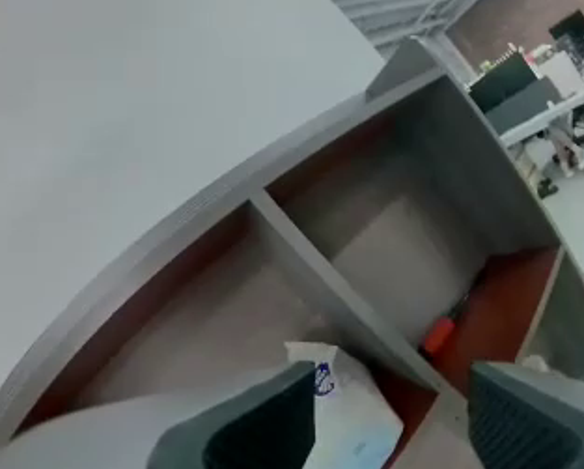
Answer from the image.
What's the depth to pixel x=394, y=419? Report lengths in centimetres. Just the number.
17.9
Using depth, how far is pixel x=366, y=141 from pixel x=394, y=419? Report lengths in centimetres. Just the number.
31.2
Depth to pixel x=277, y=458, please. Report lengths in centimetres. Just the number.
7.5
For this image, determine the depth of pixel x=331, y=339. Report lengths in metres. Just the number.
0.299
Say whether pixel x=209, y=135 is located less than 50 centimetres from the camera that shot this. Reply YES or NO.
YES
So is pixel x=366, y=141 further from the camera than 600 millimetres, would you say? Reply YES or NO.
NO
